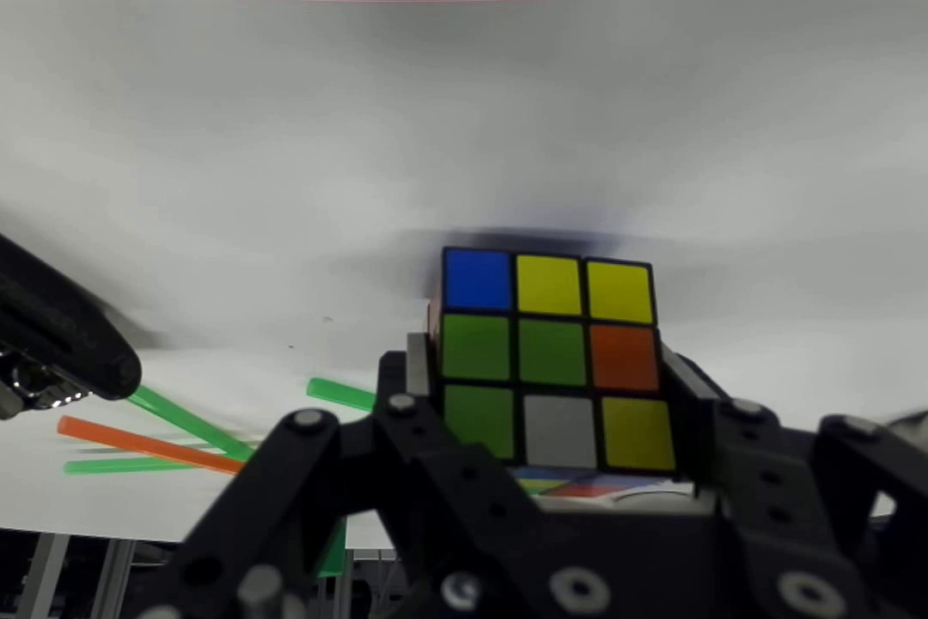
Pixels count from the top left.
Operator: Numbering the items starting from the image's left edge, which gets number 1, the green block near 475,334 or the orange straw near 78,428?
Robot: the orange straw
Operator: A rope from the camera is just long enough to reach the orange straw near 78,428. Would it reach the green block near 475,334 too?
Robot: yes
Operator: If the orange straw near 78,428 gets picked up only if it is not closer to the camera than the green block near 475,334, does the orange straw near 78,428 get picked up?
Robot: yes
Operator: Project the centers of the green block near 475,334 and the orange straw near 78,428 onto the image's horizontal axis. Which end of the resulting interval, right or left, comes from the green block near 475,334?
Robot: right
